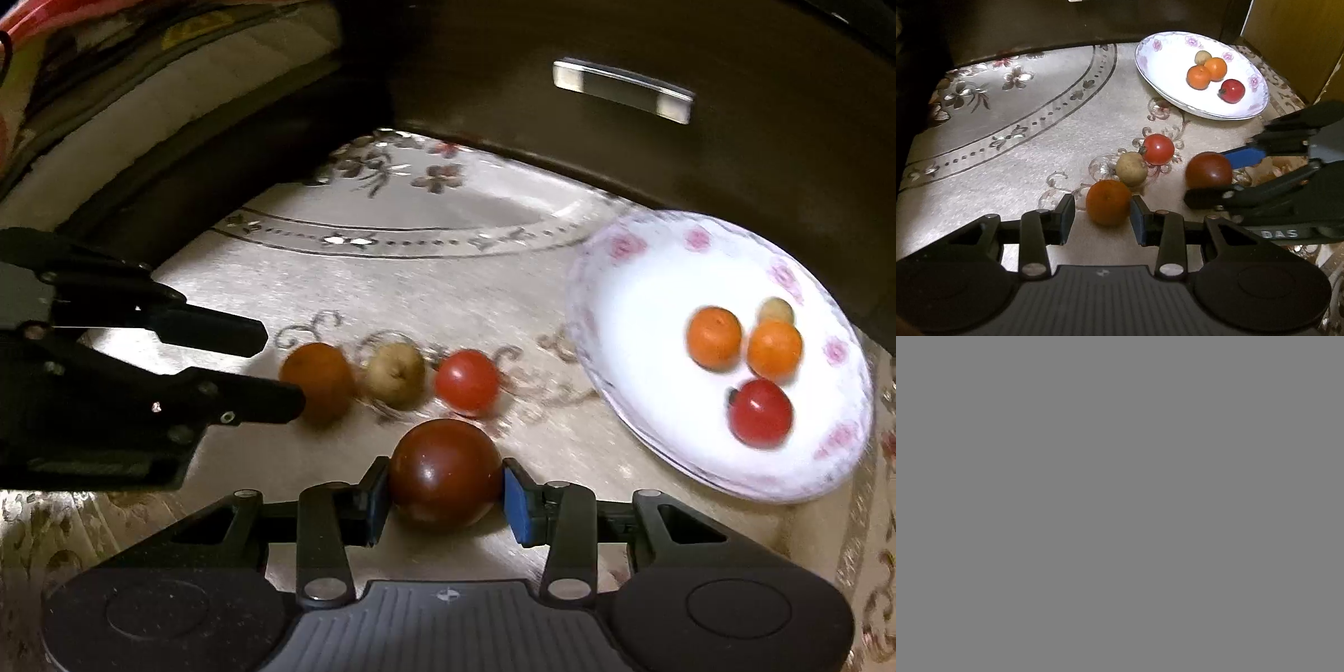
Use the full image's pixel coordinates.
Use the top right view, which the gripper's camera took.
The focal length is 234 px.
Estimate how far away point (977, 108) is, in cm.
24.7
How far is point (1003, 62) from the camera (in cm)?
29.3
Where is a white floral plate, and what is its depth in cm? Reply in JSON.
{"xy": [1166, 60], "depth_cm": 29.6}
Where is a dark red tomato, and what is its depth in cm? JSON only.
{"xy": [1209, 170], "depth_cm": 15.9}
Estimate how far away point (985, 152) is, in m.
0.21
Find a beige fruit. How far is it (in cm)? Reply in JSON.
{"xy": [1131, 169], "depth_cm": 18.3}
